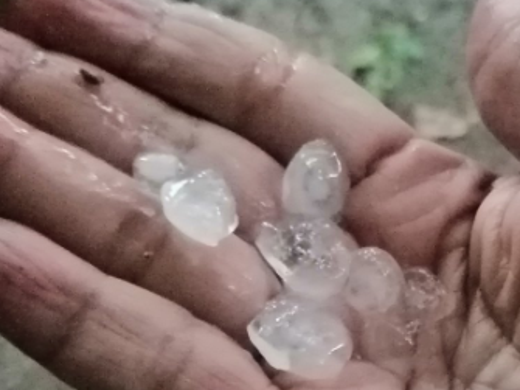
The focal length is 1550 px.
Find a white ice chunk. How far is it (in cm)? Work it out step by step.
Pixel: (301, 339)
Edge pixels: (253, 319), (350, 358)
Apparent size = sqrt((350 - 253)^2 + (358 - 319)^2) = 105 px
True size ≈ 1.6 cm
Depth = focal length * true size / apparent size = 1550 * 1.6 / 105 = 23.6 cm
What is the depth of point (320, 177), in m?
0.253
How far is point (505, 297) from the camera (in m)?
0.251
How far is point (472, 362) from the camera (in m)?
0.249
